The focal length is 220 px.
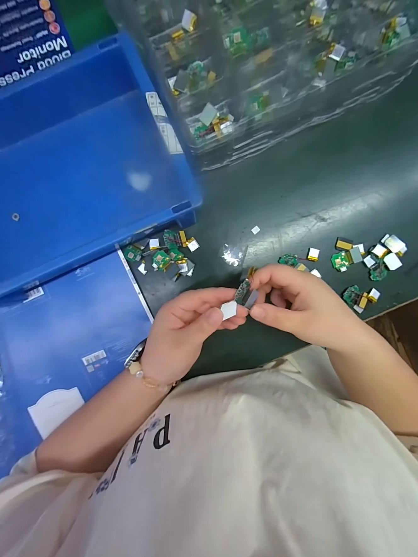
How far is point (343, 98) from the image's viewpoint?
25.8 cm

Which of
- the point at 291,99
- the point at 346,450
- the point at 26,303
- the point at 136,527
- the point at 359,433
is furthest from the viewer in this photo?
the point at 26,303

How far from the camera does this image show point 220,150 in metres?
0.260

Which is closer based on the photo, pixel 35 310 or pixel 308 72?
pixel 308 72

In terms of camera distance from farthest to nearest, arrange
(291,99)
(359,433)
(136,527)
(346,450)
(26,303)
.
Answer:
1. (26,303)
2. (291,99)
3. (359,433)
4. (346,450)
5. (136,527)

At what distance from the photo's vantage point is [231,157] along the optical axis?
0.273 meters

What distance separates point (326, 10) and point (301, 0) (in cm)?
3.1

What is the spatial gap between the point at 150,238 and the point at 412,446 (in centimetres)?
38.6

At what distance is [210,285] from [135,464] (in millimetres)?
213

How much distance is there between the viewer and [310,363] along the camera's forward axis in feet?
1.186

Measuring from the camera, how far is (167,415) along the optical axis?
22.2 centimetres

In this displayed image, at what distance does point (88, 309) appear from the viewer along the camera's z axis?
309mm

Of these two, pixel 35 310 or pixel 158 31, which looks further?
pixel 35 310

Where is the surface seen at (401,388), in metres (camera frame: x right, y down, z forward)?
(0.213, 0.121, 0.240)

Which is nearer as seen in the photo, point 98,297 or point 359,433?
point 359,433

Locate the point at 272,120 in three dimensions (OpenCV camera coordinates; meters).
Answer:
(0.074, -0.183, 0.252)

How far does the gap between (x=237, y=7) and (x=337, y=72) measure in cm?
13.6

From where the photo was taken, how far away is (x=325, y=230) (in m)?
0.303

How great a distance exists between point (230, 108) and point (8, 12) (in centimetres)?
35.2

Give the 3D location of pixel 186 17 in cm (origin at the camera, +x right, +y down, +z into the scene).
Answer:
(-2.5, -29.6, 24.6)

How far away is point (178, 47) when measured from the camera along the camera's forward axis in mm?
252

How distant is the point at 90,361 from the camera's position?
308mm

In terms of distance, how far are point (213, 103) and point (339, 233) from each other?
0.232 metres
